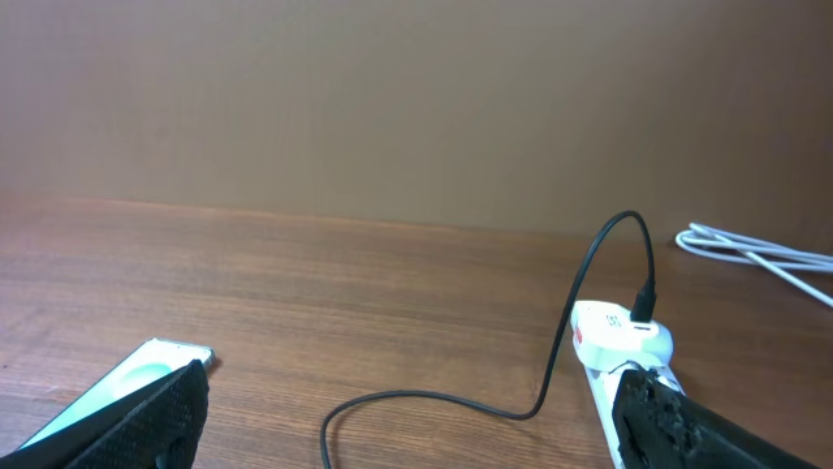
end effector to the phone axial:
207 millimetres
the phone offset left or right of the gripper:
Left by 215 millimetres
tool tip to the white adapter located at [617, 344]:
286 millimetres
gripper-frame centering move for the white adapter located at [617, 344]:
Right by 158 millimetres, down by 143 millimetres
